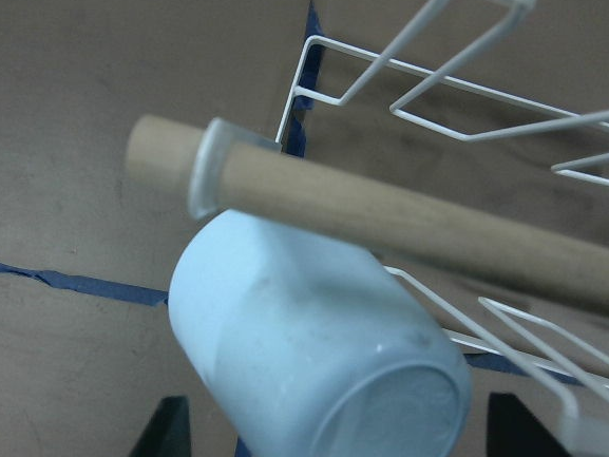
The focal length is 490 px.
Which is nearer to us in this shot, pixel (423, 204) or the pale blue IKEA cup at (308, 355)? Pixel (423, 204)
Which one is less deep in the scene, the wooden dowel at (434, 217) or pixel (397, 76)? The wooden dowel at (434, 217)
Determine whether pixel (372, 210) is positioned farther from the camera than pixel (558, 167). No
how far away is pixel (532, 429) from the camera in this shot
(Unit: millimetres) 122 millimetres
How far back from the lens is pixel (579, 73) (millimetres)? 251 millimetres
